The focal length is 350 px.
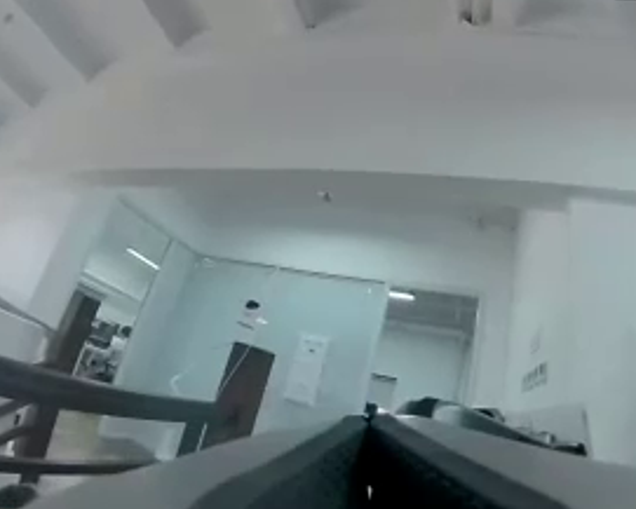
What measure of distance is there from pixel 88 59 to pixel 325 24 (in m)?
2.972

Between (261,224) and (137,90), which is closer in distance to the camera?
(137,90)

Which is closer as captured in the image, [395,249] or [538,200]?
[538,200]

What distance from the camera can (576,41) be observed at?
1.586 m

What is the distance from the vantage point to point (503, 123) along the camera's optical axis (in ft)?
4.952

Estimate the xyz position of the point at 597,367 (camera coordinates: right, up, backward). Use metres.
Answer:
(0.956, -0.402, -0.969)

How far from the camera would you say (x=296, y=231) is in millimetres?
3856

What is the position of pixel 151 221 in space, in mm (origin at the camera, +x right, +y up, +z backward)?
(-1899, 368, -3902)

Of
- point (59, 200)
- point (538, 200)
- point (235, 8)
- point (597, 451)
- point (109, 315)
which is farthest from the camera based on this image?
point (109, 315)

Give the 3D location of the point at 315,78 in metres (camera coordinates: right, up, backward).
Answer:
(-0.034, 1.128, -2.133)

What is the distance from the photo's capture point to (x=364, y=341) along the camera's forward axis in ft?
10.633

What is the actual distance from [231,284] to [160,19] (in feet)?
9.145

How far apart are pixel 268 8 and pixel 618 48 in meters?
2.560

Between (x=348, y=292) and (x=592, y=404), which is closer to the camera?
(x=592, y=404)

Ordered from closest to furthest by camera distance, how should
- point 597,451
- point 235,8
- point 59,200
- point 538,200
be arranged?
point 597,451 < point 538,200 < point 235,8 < point 59,200

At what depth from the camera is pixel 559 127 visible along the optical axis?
1389 mm

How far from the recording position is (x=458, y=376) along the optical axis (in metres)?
3.156

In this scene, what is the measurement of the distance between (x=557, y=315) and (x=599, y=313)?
0.315 meters

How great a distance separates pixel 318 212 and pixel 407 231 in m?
1.013

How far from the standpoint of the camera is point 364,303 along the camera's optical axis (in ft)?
11.081

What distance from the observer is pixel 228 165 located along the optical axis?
2049mm

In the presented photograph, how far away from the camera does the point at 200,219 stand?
170.84 inches

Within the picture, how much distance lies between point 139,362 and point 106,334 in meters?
0.472
